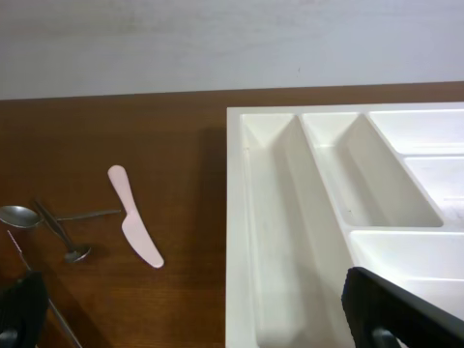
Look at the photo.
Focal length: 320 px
Working up from the photo's lower edge, would the handle near (x=117, y=174) be met sooner than the utensil near (x=64, y=324)? Answer in JSON. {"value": "no"}
Moving straight at a fixed speed, which of the handle near (x=117, y=174) or the utensil near (x=64, y=324) would take the camera more seconds to touch? Answer in JSON. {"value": "the handle"}
If this were one lens of a stereo pair, which would show the larger disparity between left and right images: the utensil near (x=64, y=324) or the handle near (x=117, y=174)? Answer in JSON. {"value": "the utensil"}
In a selfie-style mirrored version of this photo, is the pale plastic knife near (x=132, y=226) on the left side? Answer in JSON. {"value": "no"}
